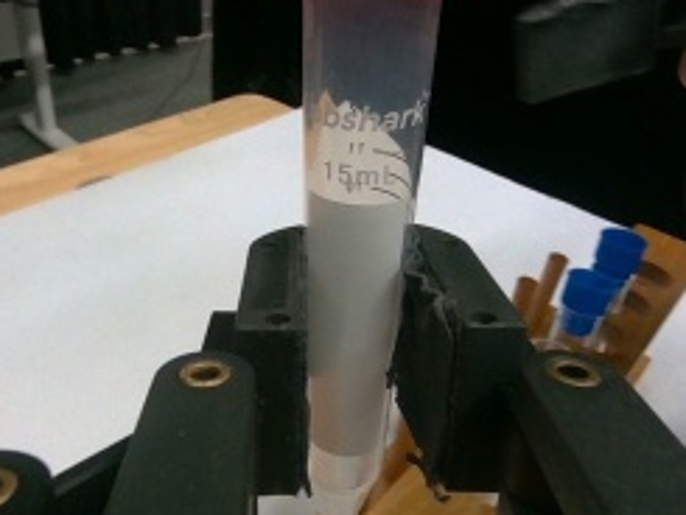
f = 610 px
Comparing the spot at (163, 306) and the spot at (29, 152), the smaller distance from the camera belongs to the spot at (163, 306).
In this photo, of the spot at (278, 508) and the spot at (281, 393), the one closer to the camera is the spot at (281, 393).
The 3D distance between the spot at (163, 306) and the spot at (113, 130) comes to 1649 millimeters.
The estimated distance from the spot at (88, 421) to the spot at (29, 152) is 1645 millimeters.
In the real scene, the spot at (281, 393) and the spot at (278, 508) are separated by 212 millimeters, point to point.
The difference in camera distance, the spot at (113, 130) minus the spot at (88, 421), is 1546 millimeters.
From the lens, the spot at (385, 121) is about 68 millimeters away.
